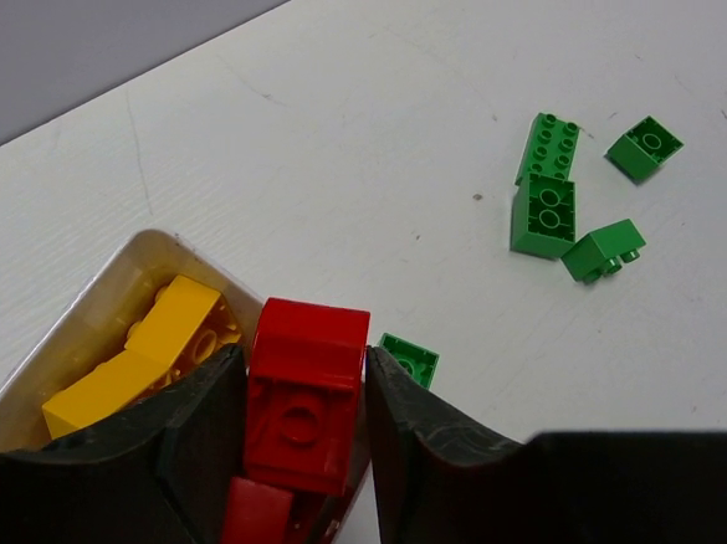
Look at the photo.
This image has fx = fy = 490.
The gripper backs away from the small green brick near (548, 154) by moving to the left.
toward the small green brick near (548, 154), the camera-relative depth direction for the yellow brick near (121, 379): farther
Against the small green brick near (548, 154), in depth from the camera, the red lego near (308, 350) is closer.
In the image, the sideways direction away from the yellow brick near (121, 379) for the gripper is right.
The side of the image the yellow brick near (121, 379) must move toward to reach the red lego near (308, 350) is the right.
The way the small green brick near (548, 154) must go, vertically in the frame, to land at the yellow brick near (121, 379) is down.
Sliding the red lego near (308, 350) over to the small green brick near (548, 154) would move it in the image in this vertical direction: up.
